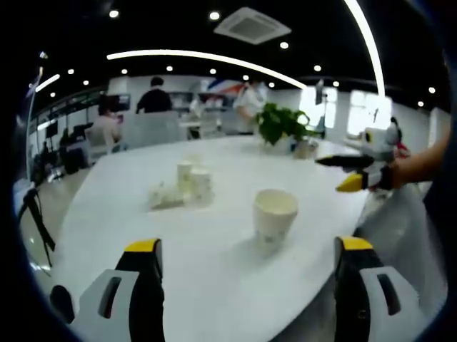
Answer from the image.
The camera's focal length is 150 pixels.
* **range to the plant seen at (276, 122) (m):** 0.763
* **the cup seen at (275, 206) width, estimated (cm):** 5.8
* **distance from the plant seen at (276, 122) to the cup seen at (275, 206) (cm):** 62.4
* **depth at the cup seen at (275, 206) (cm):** 24.8
